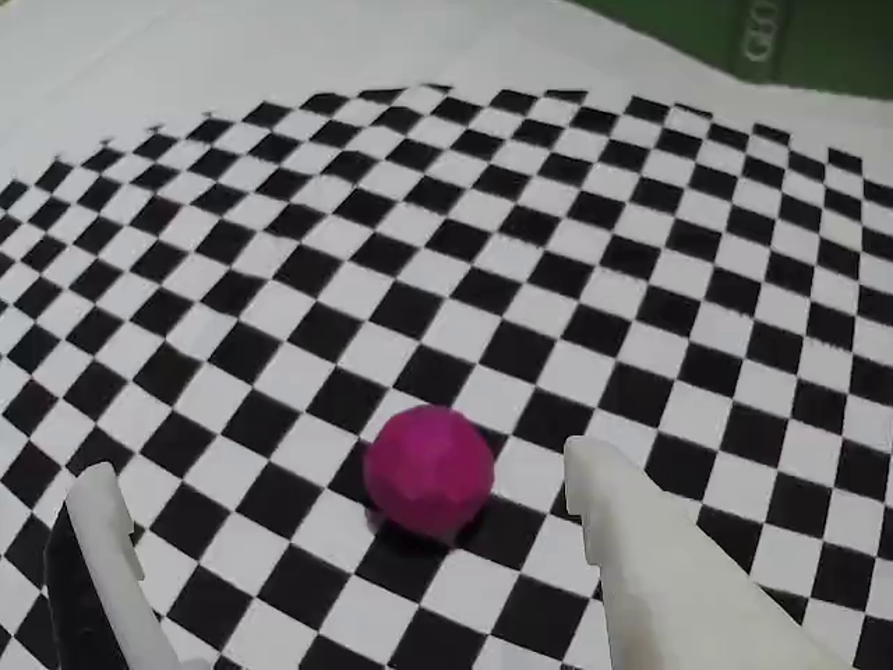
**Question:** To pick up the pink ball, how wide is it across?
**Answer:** ~3.2 cm

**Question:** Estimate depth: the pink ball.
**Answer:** ~18.2 cm

